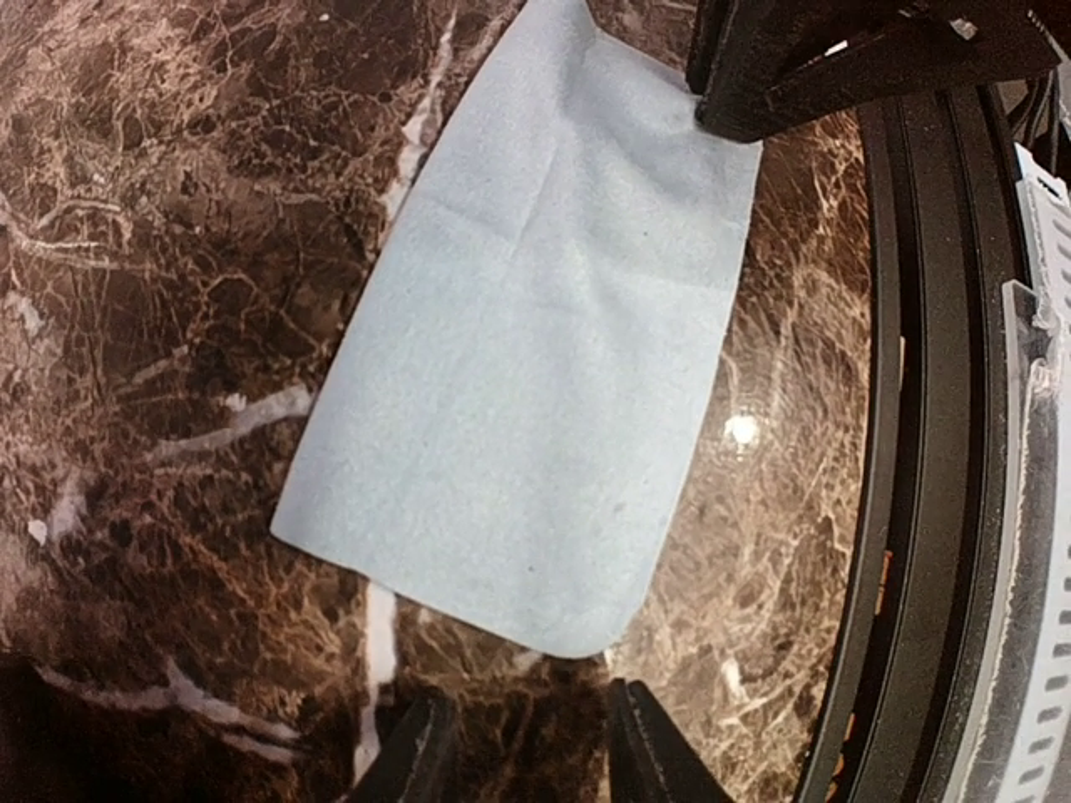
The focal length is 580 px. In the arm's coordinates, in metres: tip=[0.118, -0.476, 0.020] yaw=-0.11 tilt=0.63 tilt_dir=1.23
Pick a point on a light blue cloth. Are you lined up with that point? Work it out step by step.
Light blue cloth: pixel (492, 460)
Spot straight below the gripper: (529, 696)
Offset right in the image ≈ -0.007 m
Offset up in the image ≈ 0.046 m
Image right, in the arm's axes = (cos(yaw), sin(yaw)) = (cos(-0.11), sin(-0.11)) = (0.994, -0.110)
Image up, in the arm's axes = (-sin(yaw), cos(yaw)) = (0.110, 0.994)
Move = offset right × image right + offset up × image up = -0.007 × (0.994, -0.110) + 0.046 × (0.110, 0.994) = (-0.002, 0.046) m
New position = tip + move = (0.118, -0.476) + (-0.002, 0.046) = (0.116, -0.430) m
Length of the move = √((-0.002)² + 0.046²) = 0.046 m
Lined up (within 0.02 m)? 0.046 ≥ 0.02, so no
